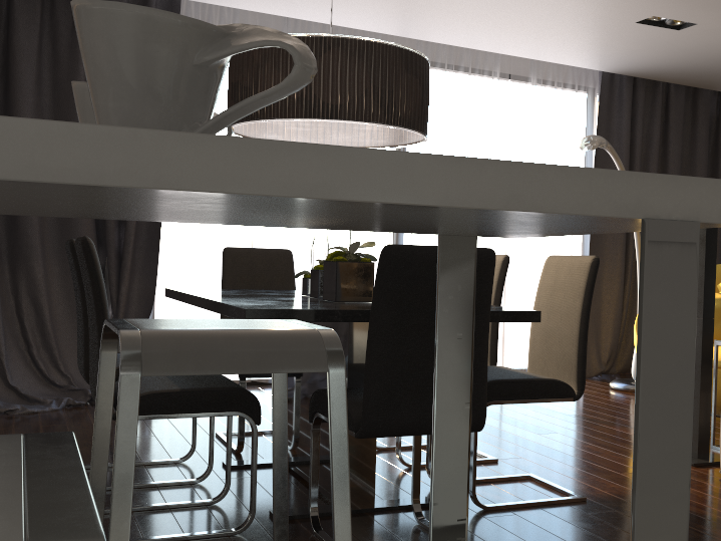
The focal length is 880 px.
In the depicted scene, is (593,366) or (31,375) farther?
(593,366)

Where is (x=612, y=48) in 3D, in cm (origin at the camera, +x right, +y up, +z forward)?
(182, 160, 628)

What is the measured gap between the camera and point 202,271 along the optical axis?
6.15m

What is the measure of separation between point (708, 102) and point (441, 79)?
8.43ft

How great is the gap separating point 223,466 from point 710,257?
2.46m

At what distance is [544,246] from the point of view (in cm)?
738

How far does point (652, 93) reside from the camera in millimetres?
7474

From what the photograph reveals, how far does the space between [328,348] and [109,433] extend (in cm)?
48

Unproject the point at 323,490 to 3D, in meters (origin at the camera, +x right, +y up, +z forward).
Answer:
(-0.14, -0.84, 3.39)

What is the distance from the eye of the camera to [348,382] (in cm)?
317

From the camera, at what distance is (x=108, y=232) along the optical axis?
569 centimetres

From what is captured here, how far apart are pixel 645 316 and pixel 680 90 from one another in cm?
741

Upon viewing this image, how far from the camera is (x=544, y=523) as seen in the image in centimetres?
310

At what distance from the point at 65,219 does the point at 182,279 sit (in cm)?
87

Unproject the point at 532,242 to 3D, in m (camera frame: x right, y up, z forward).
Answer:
(1.45, 0.24, 7.35)

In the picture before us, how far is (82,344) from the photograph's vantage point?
345cm

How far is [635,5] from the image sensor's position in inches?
206

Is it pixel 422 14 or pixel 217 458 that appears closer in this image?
pixel 217 458

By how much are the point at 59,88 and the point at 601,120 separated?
13.8 ft

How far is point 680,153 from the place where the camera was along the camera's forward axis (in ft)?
24.7

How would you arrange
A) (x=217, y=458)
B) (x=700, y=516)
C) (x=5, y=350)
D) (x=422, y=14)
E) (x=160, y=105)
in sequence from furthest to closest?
(x=422, y=14), (x=5, y=350), (x=217, y=458), (x=700, y=516), (x=160, y=105)

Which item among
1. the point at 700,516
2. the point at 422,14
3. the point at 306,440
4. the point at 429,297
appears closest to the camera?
the point at 429,297

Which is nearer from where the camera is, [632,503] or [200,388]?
[632,503]
